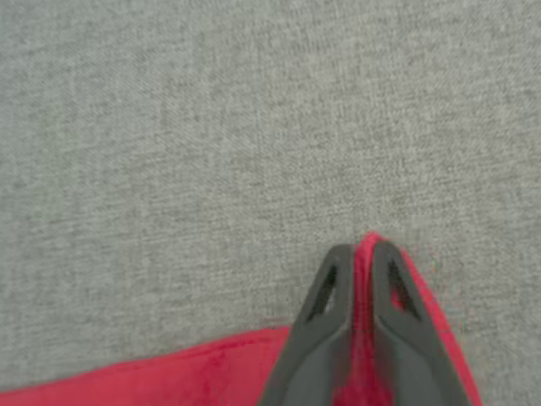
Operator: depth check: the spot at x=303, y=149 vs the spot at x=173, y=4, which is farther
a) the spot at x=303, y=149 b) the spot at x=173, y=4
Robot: b
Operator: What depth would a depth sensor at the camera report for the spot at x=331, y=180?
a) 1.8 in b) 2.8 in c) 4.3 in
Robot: c
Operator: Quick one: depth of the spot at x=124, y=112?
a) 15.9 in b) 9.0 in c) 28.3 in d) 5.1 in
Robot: d
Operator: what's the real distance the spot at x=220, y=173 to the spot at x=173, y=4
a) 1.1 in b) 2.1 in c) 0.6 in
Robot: b
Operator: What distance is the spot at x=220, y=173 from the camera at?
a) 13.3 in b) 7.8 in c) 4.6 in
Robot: c
